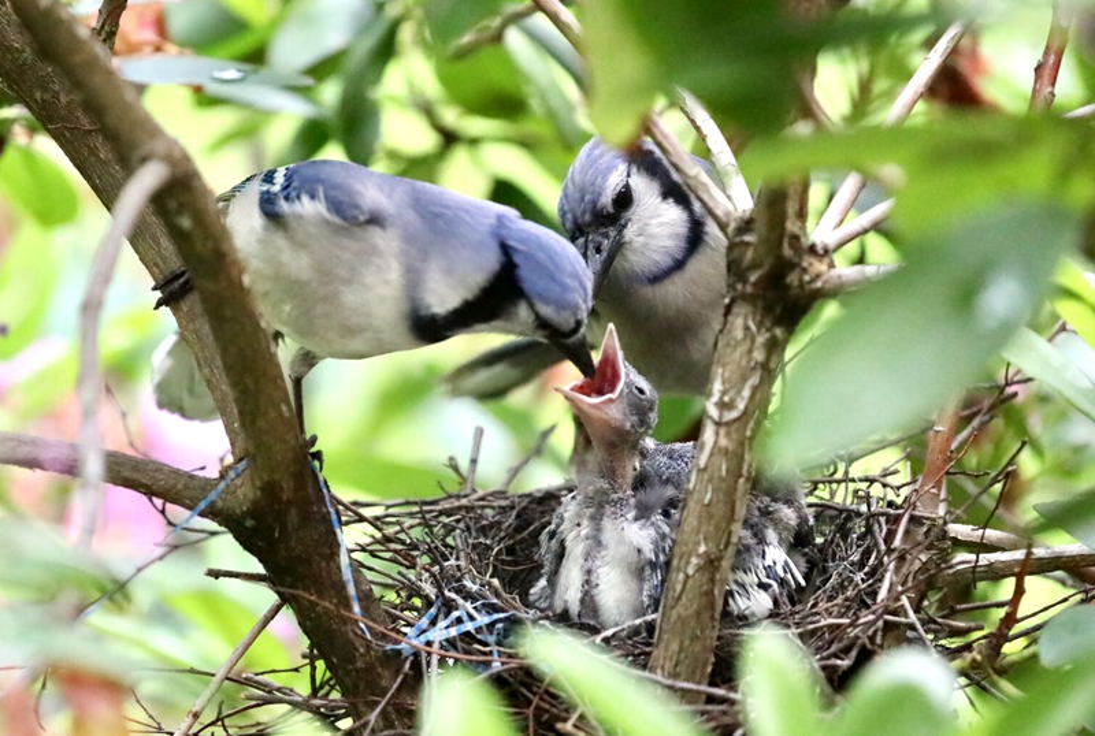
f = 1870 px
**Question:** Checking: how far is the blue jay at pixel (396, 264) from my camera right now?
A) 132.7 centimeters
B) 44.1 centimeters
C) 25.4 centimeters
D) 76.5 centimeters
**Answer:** D)

